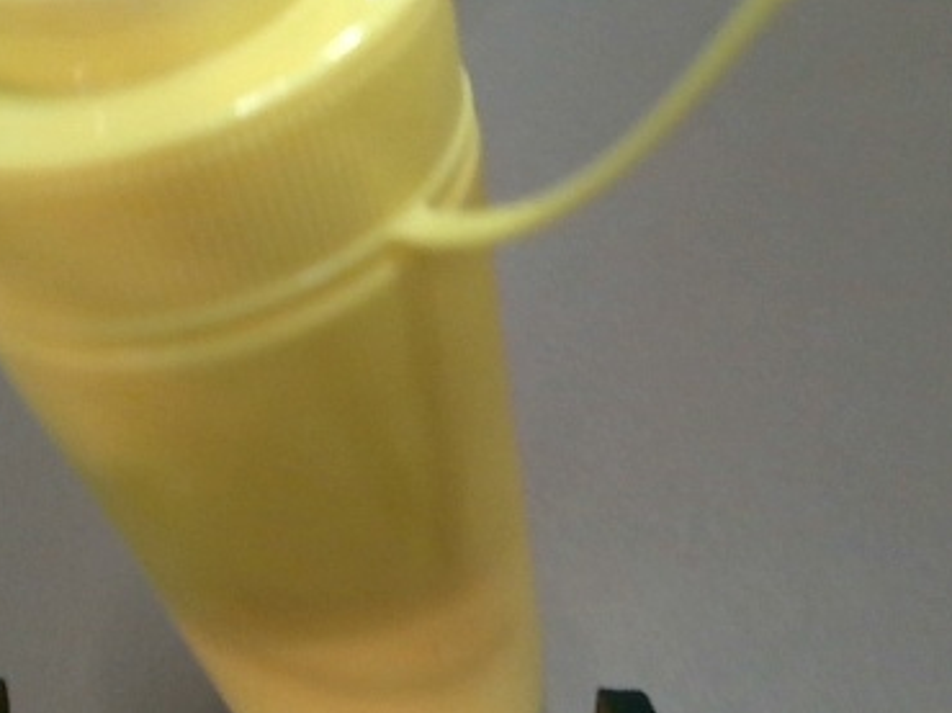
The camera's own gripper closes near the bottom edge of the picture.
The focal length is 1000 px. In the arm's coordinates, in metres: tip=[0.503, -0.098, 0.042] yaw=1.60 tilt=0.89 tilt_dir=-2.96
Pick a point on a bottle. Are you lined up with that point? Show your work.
Bottle: at (160, 91)
Spot straight below the gripper: (311, 708)
Error right in the image ≈ 0.014 m, after correcting for the viewing angle (in raw pixels, the point is left of the landing spot)
Error up in the image ≈ 0.003 m
Image right, in the arm's axes = (cos(yaw), sin(yaw)) = (cos(1.60), sin(1.60)) = (-0.029, 1.000)
Image up, in the arm's axes = (-sin(yaw), cos(yaw)) = (-1.000, -0.029)
Move = error right * image right + error up * image up = 0.014 * (-0.029, 1.000) + 0.003 * (-1.000, -0.029) = (-0.003, 0.014) m
New position = tip + move = (0.503, -0.098) + (-0.003, 0.014) = (0.500, -0.084) m
Distance to move = sqrt((-0.003)^2 + 0.014^2) = 0.014 m
Lined up (within 0.02 m)? 0.014 < 0.02, so yes
